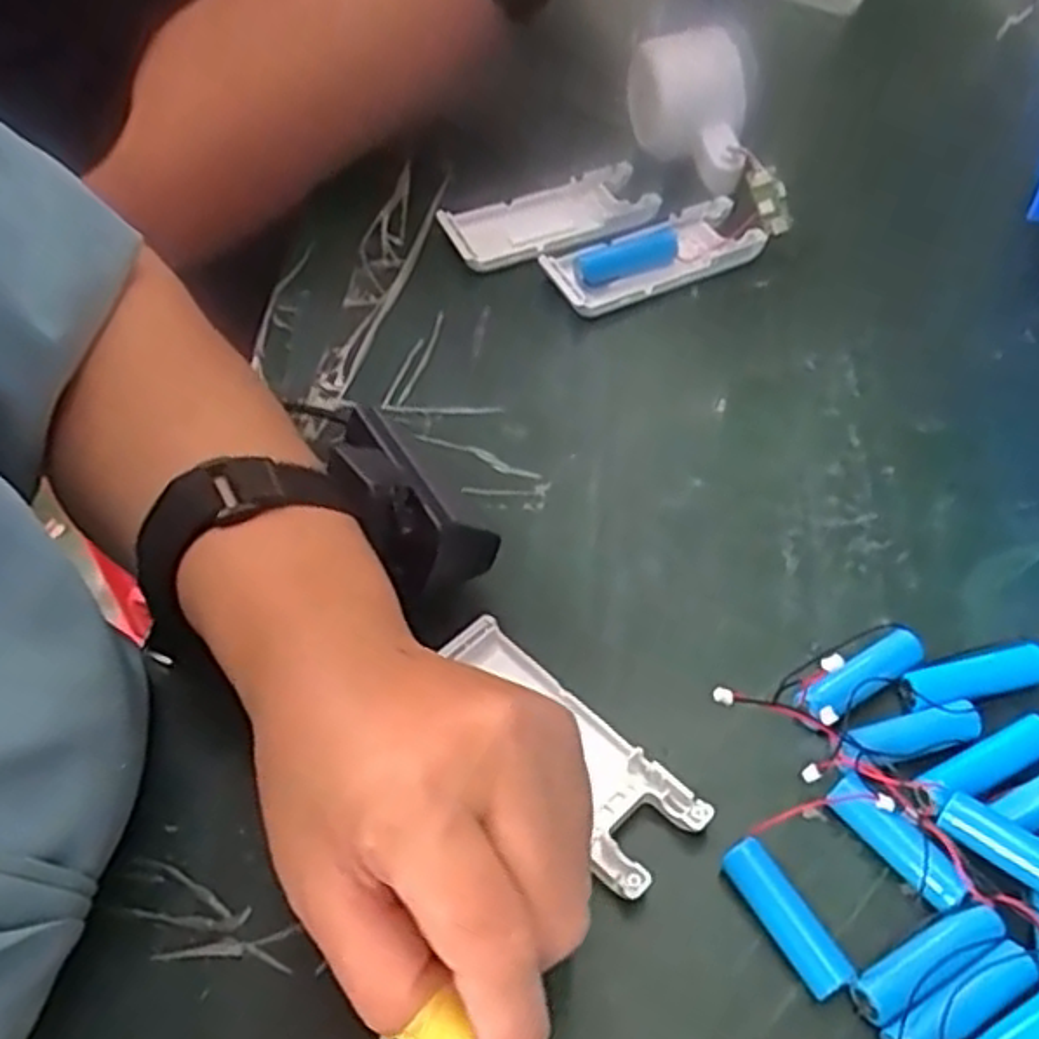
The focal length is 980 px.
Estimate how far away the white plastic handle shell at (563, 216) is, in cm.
48.2
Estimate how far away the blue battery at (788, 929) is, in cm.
29.6
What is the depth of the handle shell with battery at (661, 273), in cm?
46.9
